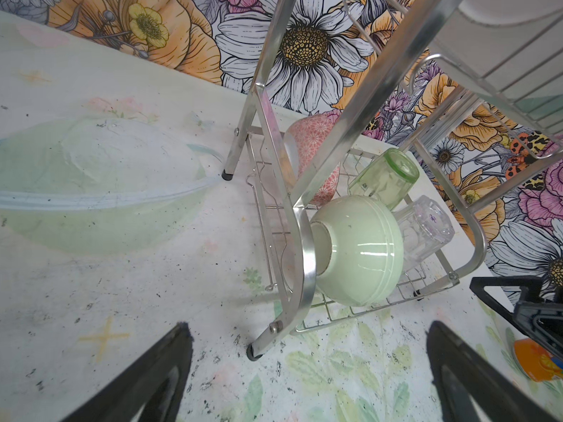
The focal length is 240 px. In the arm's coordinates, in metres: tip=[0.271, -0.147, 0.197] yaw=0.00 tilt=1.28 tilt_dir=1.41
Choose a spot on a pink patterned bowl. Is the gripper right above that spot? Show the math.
Pink patterned bowl: at (308, 132)
Where the gripper would land: (205, 403)
Gap right in the picture ~ 0.023 m
Gap up in the picture ~ 0.221 m
Picture right, in the arm's axes = (cos(yaw), sin(yaw)) = (cos(0.00), sin(0.00)) = (1.000, 0.000)
Picture up, in the arm's axes = (-sin(yaw), cos(yaw)) = (0.000, 1.000)
Move = gap right * picture right + gap up * picture up = 0.023 * (1.000, 0.000) + 0.221 * (0.000, 1.000) = (0.023, 0.221) m
Goal = tip + move = (0.271, -0.147) + (0.023, 0.221) = (0.294, 0.074) m
Length of the move = sqrt(0.023**2 + 0.221**2) = 0.222 m
Lined up (within 0.02 m)? 0.222 >= 0.02, so no
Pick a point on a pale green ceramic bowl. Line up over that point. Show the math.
Pale green ceramic bowl: at (356, 231)
Where the gripper would land: (205, 403)
Gap right in the picture ~ 0.076 m
Gap up in the picture ~ 0.108 m
Picture right, in the arm's axes = (cos(yaw), sin(yaw)) = (cos(0.00), sin(0.00)) = (1.000, 0.000)
Picture up, in the arm's axes = (-sin(yaw), cos(yaw)) = (0.000, 1.000)
Move = gap right * picture right + gap up * picture up = 0.076 * (1.000, 0.000) + 0.108 * (0.000, 1.000) = (0.076, 0.108) m
Goal = tip + move = (0.271, -0.147) + (0.076, 0.108) = (0.347, -0.039) m
Length of the move = sqrt(0.076**2 + 0.108**2) = 0.132 m
Lined up to begin with (within 0.02 m)? 0.132 >= 0.02, so no
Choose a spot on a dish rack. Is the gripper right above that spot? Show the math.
Dish rack: at (401, 55)
Where the gripper would land: (205, 403)
Gap right in the picture ~ 0.005 m
Gap up in the picture ~ 0.092 m
Picture right, in the arm's axes = (cos(yaw), sin(yaw)) = (cos(0.00), sin(0.00)) = (1.000, 0.000)
Picture up, in the arm's axes = (-sin(yaw), cos(yaw)) = (0.000, 1.000)
Move = gap right * picture right + gap up * picture up = 0.005 * (1.000, 0.000) + 0.092 * (0.000, 1.000) = (0.005, 0.092) m
Goal = tip + move = (0.271, -0.147) + (0.005, 0.092) = (0.276, -0.055) m
Length of the move = sqrt(0.005**2 + 0.092**2) = 0.092 m
Lined up (within 0.02 m)? 0.092 >= 0.02, so no
